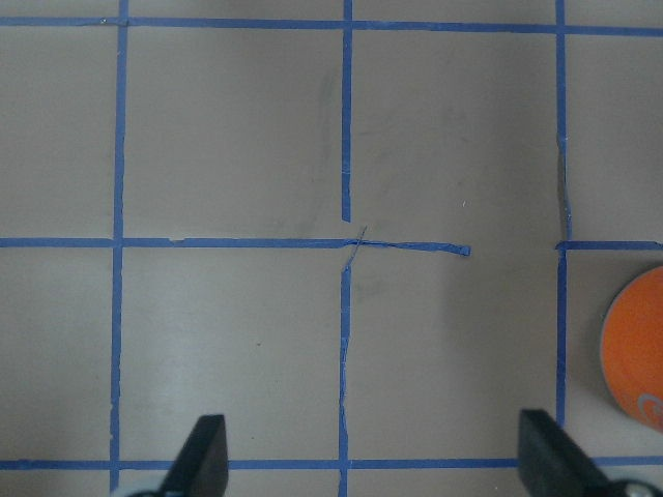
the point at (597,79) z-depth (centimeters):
52.8
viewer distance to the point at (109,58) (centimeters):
51.3
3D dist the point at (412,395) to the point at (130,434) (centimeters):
30.6
